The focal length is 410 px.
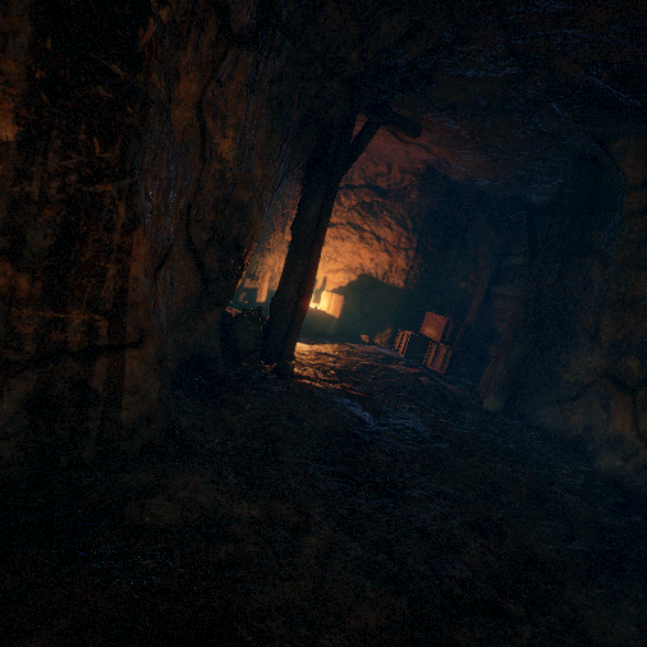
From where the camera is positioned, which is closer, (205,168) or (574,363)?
(205,168)

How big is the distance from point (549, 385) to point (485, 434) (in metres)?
2.19

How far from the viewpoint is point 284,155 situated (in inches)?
207

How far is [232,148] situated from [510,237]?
28.1 ft

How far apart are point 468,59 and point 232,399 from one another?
485 cm

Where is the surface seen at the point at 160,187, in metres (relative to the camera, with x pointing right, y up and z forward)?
(-1.18, 0.97, 2.97)

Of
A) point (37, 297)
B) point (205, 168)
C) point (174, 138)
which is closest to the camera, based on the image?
point (37, 297)

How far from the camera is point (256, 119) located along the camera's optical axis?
431 centimetres

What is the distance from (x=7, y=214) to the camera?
6.61 feet

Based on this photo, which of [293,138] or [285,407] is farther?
[293,138]

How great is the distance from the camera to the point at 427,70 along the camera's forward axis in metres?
5.71

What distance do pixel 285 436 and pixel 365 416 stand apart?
150 cm

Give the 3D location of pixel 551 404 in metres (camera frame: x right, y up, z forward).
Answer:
(3.92, -1.42, 7.11)

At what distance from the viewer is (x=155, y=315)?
3145mm

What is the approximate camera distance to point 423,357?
10.2 m

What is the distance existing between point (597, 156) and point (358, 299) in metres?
6.04

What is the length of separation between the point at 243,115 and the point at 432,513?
3930 millimetres

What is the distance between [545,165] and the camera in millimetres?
8044

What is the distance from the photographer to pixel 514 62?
16.4ft

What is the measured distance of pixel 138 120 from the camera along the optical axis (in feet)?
8.15

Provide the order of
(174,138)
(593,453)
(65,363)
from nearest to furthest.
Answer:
1. (65,363)
2. (174,138)
3. (593,453)

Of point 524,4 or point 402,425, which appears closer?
point 524,4

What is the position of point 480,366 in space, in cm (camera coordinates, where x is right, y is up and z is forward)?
(415, -117, 1098)
